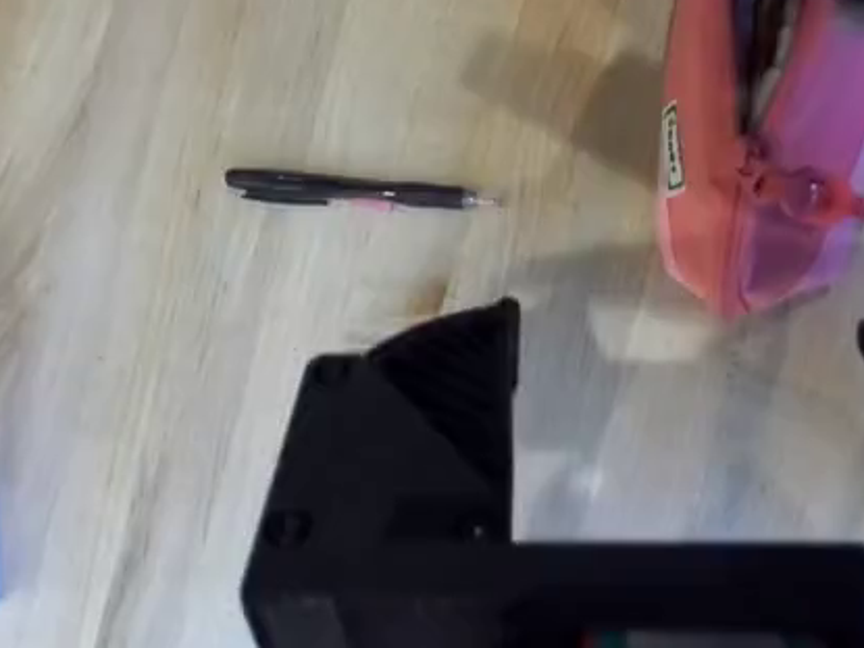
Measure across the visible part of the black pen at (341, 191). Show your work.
Actual size ≈ 14.1 cm
Edges: (225, 182), (496, 205)
Apparent size = √((496 − 225)² + (205 − 182)²) = 272 px
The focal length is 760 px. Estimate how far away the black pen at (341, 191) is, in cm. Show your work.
Distance = focal length × actual size ÷ apparent size = 760 × 14.1 ÷ 272 = 39.4 cm
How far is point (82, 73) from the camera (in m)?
0.421
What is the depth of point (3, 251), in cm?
42.5
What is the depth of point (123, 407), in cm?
40.3
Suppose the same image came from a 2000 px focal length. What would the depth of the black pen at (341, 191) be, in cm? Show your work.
Distance = focal length × actual size ÷ apparent size = 2000 × 14.1 ÷ 272 = 103.7 cm
